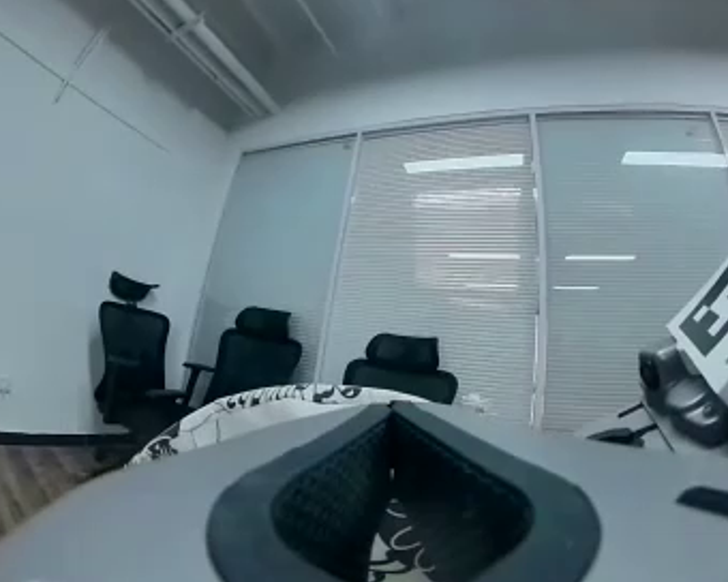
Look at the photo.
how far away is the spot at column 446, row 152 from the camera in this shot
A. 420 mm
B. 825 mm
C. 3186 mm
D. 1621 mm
D. 1621 mm
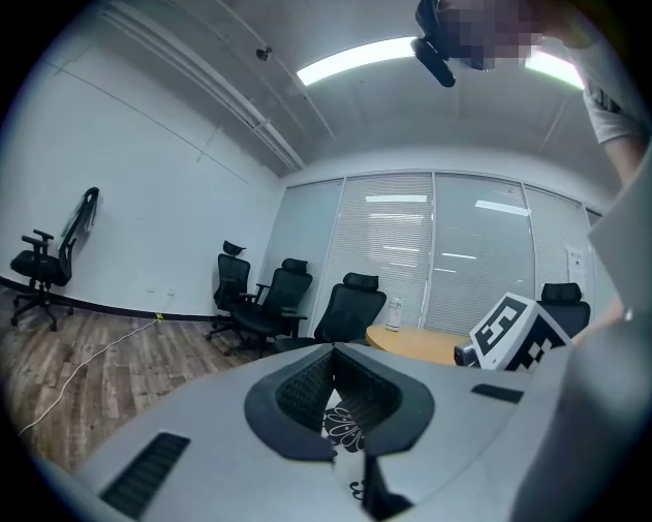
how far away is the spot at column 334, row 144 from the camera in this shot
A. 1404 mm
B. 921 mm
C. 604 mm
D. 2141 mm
D. 2141 mm
